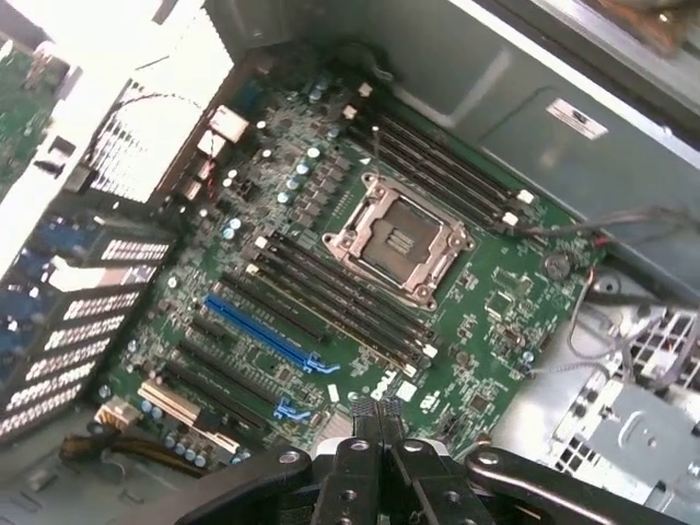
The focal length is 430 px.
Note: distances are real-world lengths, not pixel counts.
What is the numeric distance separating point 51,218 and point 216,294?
139 mm

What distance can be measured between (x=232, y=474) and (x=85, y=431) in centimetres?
28.7

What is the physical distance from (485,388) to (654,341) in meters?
0.14

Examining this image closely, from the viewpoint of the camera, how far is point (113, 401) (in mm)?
325

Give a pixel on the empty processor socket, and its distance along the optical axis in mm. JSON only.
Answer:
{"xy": [399, 242], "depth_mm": 336}

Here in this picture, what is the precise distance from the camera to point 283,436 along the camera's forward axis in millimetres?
338

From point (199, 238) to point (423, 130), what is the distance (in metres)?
0.19

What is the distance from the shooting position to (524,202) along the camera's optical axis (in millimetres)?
326

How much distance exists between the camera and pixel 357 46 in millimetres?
303

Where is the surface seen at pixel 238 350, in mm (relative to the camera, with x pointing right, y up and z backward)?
(-86, -65, -336)

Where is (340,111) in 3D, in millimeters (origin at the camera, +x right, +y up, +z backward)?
(-6, 121, -330)

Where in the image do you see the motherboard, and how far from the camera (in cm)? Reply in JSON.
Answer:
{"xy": [491, 318], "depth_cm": 34.0}

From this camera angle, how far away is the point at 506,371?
0.34 m

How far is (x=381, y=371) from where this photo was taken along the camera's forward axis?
339mm

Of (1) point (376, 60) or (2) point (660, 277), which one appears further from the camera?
(2) point (660, 277)

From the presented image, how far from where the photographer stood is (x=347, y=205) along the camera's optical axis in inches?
13.22

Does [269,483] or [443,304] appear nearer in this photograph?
[269,483]

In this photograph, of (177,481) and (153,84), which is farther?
(177,481)

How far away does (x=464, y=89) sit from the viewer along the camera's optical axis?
275 millimetres
